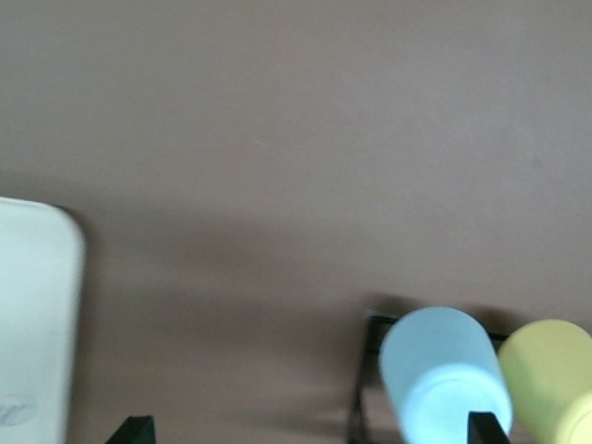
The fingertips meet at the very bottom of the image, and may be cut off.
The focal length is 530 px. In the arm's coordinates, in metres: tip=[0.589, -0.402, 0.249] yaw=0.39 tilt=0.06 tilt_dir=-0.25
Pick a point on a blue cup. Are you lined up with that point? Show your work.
Blue cup: pixel (441, 384)
Going straight down, the gripper lands at: (320, 264)
Gap right in the picture ≈ 0.064 m
Gap up in the picture ≈ -0.037 m
Picture right, in the arm's axes = (cos(yaw), sin(yaw)) = (cos(0.39), sin(0.39)) = (0.925, 0.380)
Picture up, in the arm's axes = (-sin(yaw), cos(yaw)) = (-0.380, 0.925)
Move = gap right * picture right + gap up * picture up = 0.064 * (0.925, 0.380) + (-0.037) * (-0.380, 0.925) = (0.073, -0.010) m
New position = tip + move = (0.589, -0.402) + (0.073, -0.010) = (0.662, -0.412) m
Length of the move = sqrt(0.073^2 + (-0.010)^2) = 0.074 m
Lined up (within 0.02 m)? 0.074 >= 0.02, so no
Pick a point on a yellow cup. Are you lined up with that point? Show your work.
Yellow cup: pixel (576, 403)
Going straight down, the gripper lands at: (320, 264)
Gap right in the picture ≈ 0.131 m
Gap up in the picture ≈ -0.045 m
Picture right, in the arm's axes = (cos(yaw), sin(yaw)) = (cos(0.39), sin(0.39)) = (0.925, 0.380)
Picture up, in the arm's axes = (-sin(yaw), cos(yaw)) = (-0.380, 0.925)
Move = gap right * picture right + gap up * picture up = 0.131 * (0.925, 0.380) + (-0.045) * (-0.380, 0.925) = (0.138, 0.008) m
New position = tip + move = (0.589, -0.402) + (0.138, 0.008) = (0.727, -0.394) m
Length of the move = sqrt(0.138^2 + 0.008^2) = 0.138 m
Lined up (within 0.02 m)? 0.138 >= 0.02, so no
